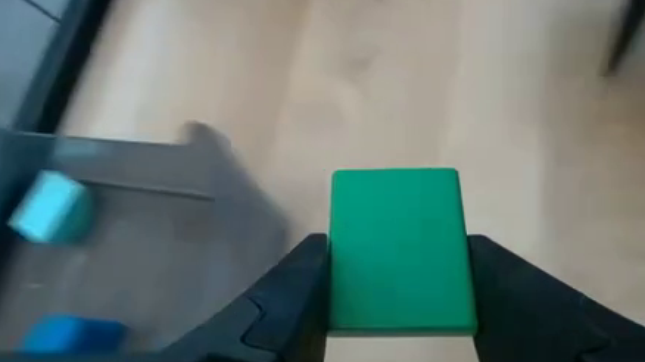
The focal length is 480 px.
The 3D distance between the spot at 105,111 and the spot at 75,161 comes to 2 inches.
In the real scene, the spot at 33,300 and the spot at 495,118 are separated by 11 inches, point to point.
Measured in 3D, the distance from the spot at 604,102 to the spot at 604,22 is 2 inches.
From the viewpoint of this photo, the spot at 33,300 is 11 inches away.
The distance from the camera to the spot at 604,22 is 9 inches.
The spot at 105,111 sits 13 inches from the camera.
